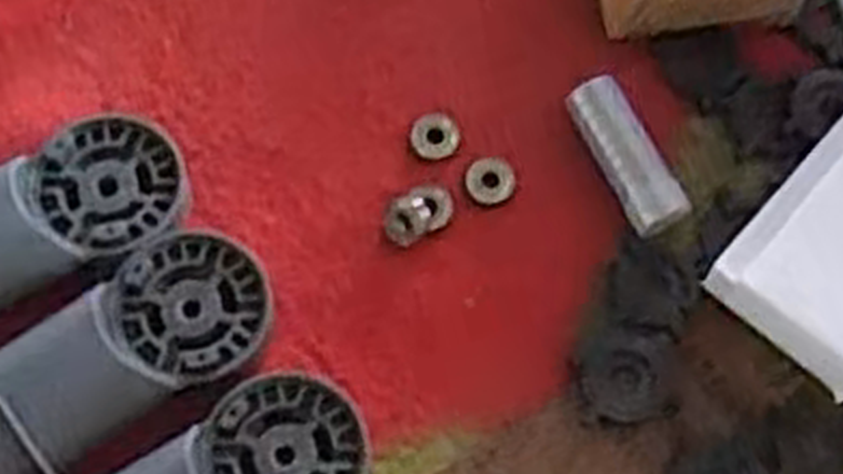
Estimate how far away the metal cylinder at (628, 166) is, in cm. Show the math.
Opposite edges: (584, 81), (668, 228)
Physical size ≈ 7.5 cm
Size in pixels = √((668 - 584)² + (228 - 81)²) = 169 px
Focal length ≈ 1290 px
Distance from the camera = focal length × physical size / size in pixels = 1290 × 7.5 / 169 = 57.2 cm
